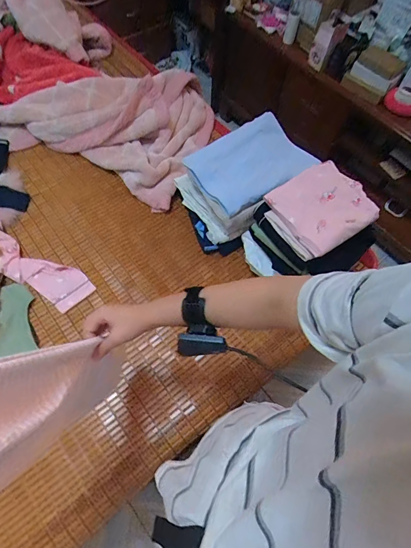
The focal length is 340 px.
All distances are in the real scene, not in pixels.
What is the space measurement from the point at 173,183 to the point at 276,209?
39.7 cm

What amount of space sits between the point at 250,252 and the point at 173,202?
1.014 feet

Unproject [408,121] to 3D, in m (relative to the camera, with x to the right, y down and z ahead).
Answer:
(0.702, -0.526, 1.180)

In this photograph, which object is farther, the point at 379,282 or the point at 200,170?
the point at 200,170

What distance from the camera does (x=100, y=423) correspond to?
80.0 centimetres

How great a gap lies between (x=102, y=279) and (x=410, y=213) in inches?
51.84

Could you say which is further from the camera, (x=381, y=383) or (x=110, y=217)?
(x=110, y=217)

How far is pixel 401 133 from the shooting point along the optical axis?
3.917 ft

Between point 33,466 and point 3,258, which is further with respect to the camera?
point 3,258

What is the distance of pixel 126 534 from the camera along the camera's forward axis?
1.18 m

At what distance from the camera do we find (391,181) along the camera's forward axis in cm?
143.5

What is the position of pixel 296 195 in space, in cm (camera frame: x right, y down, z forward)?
(21.7, -18.5, 81.0)

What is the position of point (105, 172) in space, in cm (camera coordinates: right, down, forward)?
(-33.3, -33.8, 113.4)

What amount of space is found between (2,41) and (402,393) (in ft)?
5.27

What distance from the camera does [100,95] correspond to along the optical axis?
45.20 inches

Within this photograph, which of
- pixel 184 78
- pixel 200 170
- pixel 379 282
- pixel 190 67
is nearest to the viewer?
pixel 379 282

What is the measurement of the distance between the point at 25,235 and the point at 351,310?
3.264 ft

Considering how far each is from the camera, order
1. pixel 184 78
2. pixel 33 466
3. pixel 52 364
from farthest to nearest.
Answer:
pixel 184 78 → pixel 33 466 → pixel 52 364

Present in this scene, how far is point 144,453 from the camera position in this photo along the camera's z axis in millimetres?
777

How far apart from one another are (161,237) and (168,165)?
234 mm

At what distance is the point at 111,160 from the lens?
112.4 cm

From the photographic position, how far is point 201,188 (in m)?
0.95

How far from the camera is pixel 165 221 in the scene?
1.05 metres
